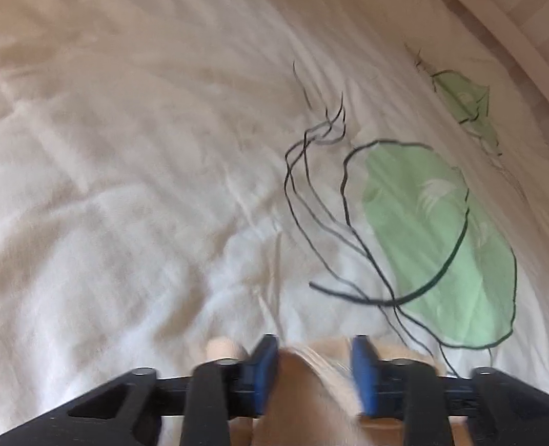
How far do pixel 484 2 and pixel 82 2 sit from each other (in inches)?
36.10

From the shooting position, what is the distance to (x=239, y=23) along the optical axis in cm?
34.8

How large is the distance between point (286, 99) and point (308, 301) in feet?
0.616

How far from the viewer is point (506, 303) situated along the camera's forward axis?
13.01 inches

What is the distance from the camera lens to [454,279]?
30.8cm

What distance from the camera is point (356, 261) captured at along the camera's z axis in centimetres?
25.6

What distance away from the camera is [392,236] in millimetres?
300

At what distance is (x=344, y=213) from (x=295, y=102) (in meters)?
0.114

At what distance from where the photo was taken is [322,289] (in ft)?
0.719

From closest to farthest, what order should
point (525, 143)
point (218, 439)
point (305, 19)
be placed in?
point (218, 439), point (305, 19), point (525, 143)

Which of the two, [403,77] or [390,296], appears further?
[403,77]

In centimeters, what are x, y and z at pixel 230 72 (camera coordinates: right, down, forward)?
(-3.7, -12.1, 29.0)

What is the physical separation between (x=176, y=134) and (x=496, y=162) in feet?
2.030

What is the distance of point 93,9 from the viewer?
0.775ft

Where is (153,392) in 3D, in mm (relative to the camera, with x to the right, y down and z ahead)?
(-31, 41, 84)

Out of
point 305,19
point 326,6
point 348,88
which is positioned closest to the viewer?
point 348,88

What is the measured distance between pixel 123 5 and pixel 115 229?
0.215 meters

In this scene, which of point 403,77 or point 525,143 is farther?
point 525,143

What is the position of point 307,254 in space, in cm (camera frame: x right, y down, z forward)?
(2.0, 1.9, 22.9)

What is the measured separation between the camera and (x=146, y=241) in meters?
0.166

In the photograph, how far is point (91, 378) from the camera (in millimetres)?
117

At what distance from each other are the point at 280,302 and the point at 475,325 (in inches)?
7.44

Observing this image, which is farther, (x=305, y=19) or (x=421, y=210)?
(x=305, y=19)
